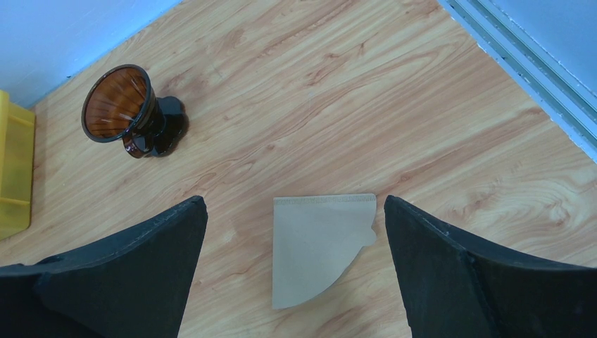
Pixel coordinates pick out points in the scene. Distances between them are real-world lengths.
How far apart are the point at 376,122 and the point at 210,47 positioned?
0.931ft

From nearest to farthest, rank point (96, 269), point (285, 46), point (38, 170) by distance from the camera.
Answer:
1. point (96, 269)
2. point (285, 46)
3. point (38, 170)

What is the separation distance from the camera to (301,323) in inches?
11.99

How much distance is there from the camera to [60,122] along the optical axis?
521 millimetres

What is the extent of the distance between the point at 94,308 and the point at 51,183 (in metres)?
0.54

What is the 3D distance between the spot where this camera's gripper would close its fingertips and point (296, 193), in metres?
0.20

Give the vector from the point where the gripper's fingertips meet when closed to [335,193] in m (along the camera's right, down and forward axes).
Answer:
(0.050, 0.011, 0.184)

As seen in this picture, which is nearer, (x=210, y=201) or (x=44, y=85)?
(x=210, y=201)

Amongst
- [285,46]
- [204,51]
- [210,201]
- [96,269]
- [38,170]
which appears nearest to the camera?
[96,269]

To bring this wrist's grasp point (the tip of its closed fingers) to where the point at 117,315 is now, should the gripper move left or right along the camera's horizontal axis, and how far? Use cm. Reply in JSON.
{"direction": "left", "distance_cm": 4.0}

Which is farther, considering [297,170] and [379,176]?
[297,170]

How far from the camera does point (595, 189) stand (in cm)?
26.2

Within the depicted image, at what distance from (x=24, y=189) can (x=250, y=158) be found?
15.39 inches

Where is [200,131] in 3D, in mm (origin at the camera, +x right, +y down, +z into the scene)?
(-132, -50, 418)

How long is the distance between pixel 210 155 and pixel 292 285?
7.80 inches

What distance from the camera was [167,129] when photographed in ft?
1.36

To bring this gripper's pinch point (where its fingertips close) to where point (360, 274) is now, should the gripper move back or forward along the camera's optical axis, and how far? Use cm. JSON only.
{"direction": "forward", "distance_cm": 15.2}

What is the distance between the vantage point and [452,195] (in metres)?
0.30

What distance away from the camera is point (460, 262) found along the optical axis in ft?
0.26

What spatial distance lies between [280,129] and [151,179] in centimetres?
19.7

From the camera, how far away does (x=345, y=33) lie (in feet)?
1.28

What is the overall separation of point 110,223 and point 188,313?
179 millimetres

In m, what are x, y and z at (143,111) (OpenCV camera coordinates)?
(-0.176, -0.064, 0.348)

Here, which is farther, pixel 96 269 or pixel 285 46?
pixel 285 46

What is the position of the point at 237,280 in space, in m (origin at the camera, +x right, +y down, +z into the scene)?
(-0.065, 0.127, 0.339)

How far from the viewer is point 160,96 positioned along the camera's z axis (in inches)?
18.20

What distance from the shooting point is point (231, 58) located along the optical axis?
0.44 meters
